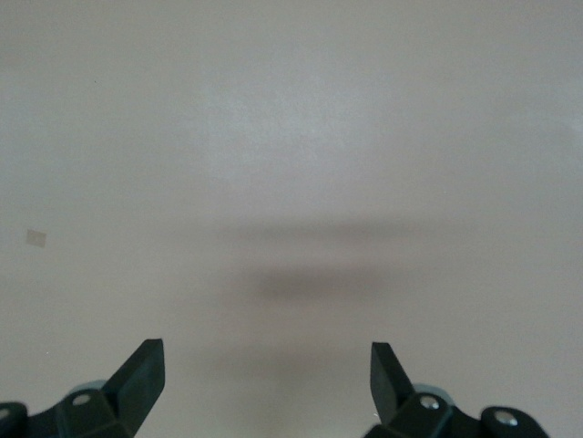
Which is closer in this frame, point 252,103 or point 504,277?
point 252,103

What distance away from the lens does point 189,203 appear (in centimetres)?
54.1

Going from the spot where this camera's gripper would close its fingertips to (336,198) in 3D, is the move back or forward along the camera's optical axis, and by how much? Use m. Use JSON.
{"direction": "forward", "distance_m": 0.374}

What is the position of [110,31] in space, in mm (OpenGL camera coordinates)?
(-265, 273, -505)

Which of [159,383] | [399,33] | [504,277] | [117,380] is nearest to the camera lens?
[117,380]

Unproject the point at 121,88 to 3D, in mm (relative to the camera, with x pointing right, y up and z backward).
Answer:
(-254, 194, -517)

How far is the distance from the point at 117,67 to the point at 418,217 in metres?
0.502

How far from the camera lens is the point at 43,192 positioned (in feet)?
1.773

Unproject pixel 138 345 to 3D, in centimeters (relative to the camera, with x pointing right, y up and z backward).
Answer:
(-25.5, -20.5, -57.6)

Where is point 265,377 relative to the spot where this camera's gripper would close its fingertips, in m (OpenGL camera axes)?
(-0.036, -0.200, -0.419)

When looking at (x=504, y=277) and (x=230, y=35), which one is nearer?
(x=230, y=35)

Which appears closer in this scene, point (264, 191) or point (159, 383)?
point (159, 383)

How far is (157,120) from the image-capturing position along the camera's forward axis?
0.523 meters

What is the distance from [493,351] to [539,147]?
1.084 feet

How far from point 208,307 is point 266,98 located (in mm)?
336

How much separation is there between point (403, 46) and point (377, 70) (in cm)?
4.9

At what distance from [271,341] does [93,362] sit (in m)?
0.301

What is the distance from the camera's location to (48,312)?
0.569 m

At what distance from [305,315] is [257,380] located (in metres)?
0.139

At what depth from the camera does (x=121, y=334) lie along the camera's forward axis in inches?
22.58

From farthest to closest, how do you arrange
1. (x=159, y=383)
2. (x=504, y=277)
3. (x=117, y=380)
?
(x=504, y=277) > (x=159, y=383) > (x=117, y=380)

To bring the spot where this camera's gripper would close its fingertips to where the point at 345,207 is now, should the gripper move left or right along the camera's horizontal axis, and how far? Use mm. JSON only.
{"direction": "right", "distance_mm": 90}

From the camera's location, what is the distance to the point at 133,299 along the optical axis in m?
0.565

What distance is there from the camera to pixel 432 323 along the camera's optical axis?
565mm

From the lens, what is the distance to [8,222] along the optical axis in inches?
21.57

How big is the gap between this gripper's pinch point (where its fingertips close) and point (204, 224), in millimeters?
406

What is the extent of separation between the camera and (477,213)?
53.9 cm
